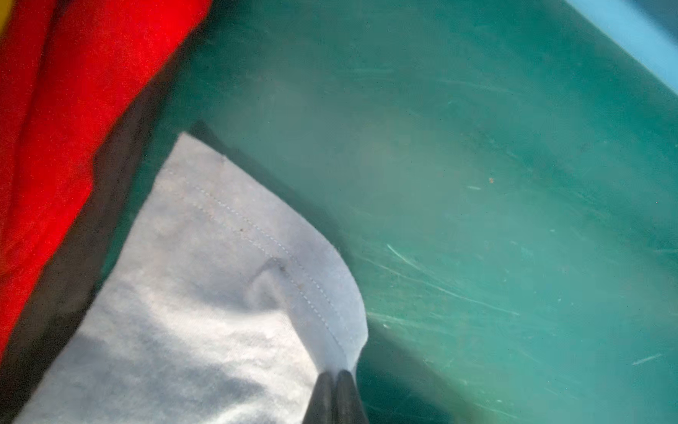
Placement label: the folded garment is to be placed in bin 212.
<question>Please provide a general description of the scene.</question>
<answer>A dark, two-fingered gripper at the bottom edge is at the edge of a pale piece of stitched fabric. The fabric lies on a scratched green surface, with a bright red item at the left side of the view. A light blue strip crosses the upper right corner.</answer>
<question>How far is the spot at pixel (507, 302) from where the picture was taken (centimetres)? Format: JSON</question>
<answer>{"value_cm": 13.6}</answer>
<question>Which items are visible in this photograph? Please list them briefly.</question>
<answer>White-grey fabric, red fabric, green surface, gripper tips.</answer>
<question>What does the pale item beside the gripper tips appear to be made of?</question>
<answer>Soft woven or knitted fabric.</answer>
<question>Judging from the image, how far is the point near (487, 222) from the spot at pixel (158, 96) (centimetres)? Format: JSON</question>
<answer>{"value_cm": 15.5}</answer>
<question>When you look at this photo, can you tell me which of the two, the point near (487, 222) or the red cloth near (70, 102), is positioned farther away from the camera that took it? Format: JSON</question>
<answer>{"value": "point near (487, 222)"}</answer>
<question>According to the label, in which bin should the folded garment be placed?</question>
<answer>The folded garment should be placed in bin 212.</answer>
